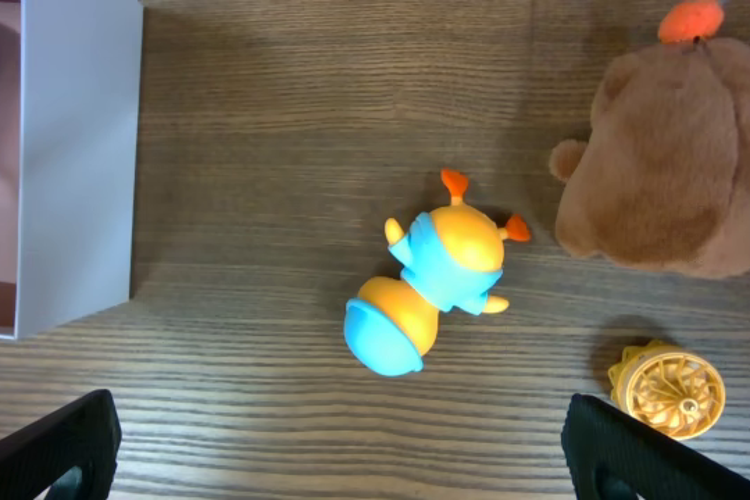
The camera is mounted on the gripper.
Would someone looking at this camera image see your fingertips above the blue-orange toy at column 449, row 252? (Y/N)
N.
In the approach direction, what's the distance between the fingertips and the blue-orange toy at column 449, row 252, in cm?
Still 13.4 cm.
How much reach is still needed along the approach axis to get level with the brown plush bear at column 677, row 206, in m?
About 0.103 m.
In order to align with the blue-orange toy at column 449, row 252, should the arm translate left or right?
Confirmed: right.
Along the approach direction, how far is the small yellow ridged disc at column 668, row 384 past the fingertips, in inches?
Around 4.7 in forward.
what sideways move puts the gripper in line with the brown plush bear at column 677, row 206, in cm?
Approximately 13.6 cm to the right.
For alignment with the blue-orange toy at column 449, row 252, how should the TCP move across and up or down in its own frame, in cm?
The in-plane displacement from the gripper axis to the blue-orange toy at column 449, row 252 amounts to 5.2 cm to the right and 2.5 cm down.
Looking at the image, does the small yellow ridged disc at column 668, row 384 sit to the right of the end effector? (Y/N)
Y.
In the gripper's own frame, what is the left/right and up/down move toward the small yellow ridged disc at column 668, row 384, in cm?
It's 17.5 cm to the right and 9.6 cm down.
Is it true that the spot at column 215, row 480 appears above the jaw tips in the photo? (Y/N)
N.
